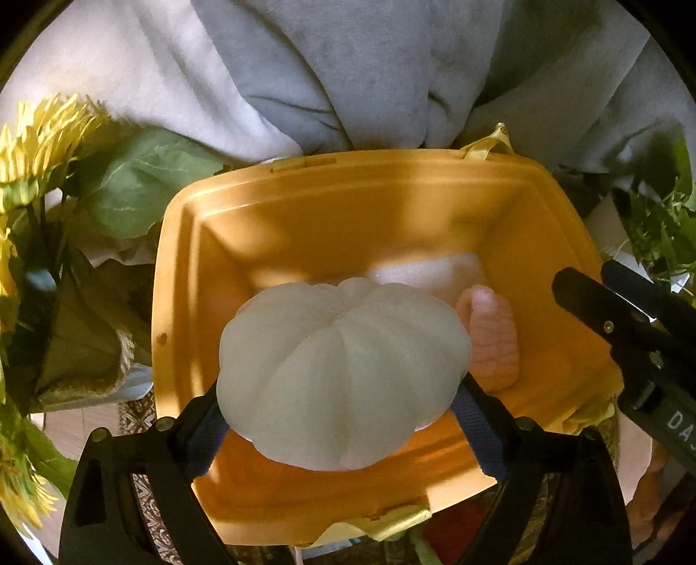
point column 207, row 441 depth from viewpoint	72 mm
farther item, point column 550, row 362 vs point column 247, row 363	point column 550, row 362
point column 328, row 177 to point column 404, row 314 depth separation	56 mm
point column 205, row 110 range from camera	144 mm
